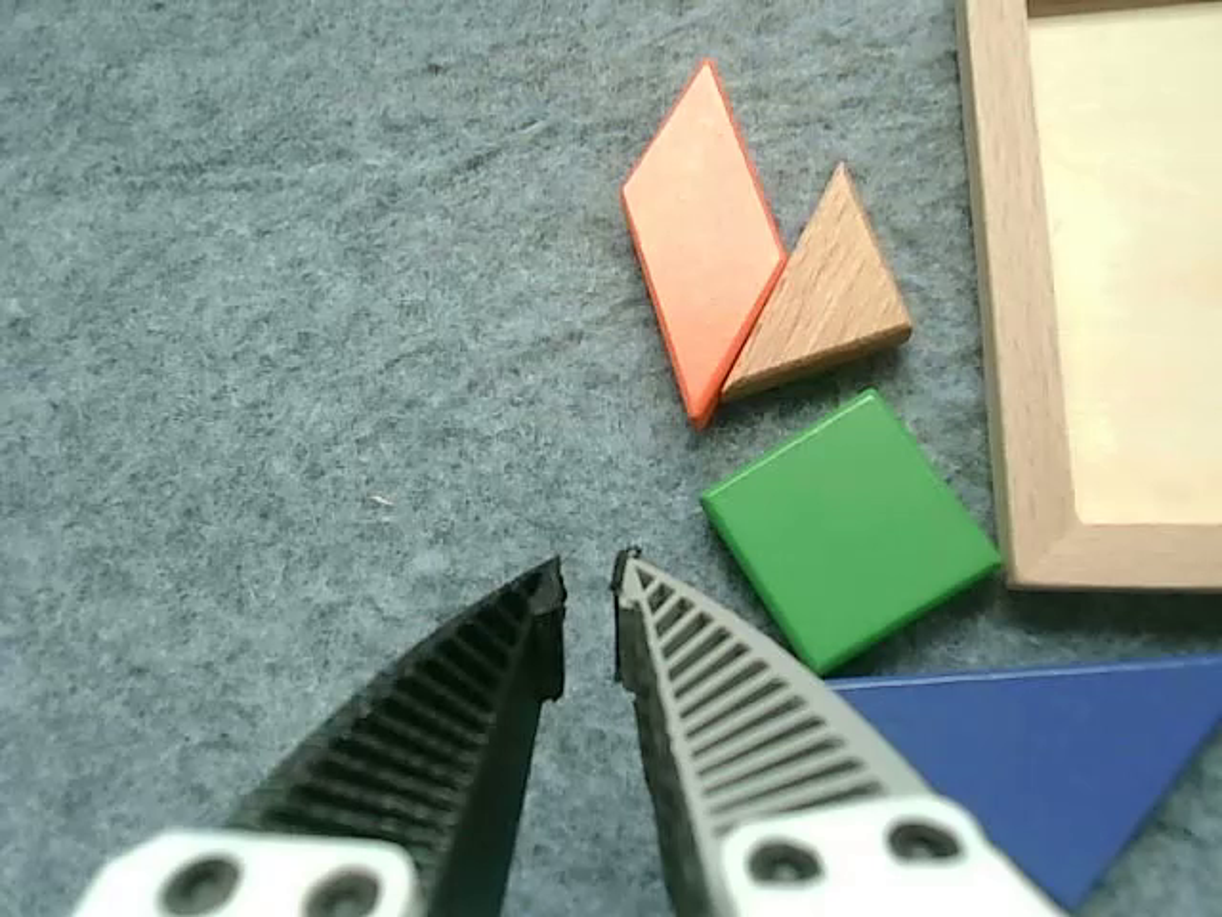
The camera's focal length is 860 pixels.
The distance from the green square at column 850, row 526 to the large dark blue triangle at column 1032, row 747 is 41 mm.
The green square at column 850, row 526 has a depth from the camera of 140 mm.
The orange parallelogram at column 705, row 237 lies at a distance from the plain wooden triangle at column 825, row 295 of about 24 mm.
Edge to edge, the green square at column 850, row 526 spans 35 mm.
